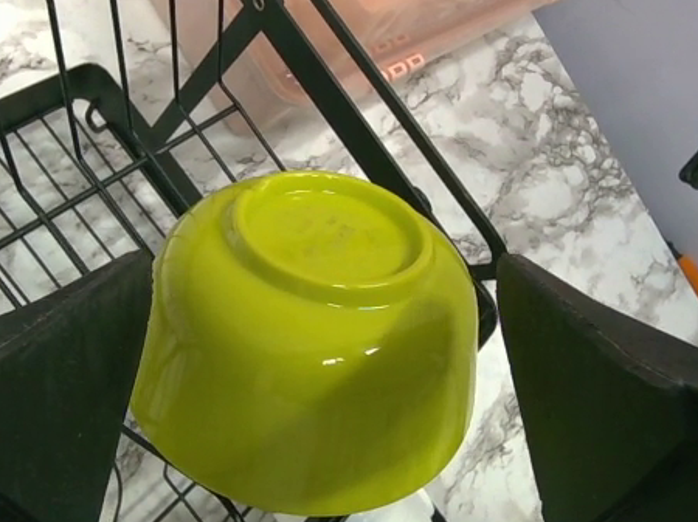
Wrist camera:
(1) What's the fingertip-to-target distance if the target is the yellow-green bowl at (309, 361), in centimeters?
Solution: 2.3
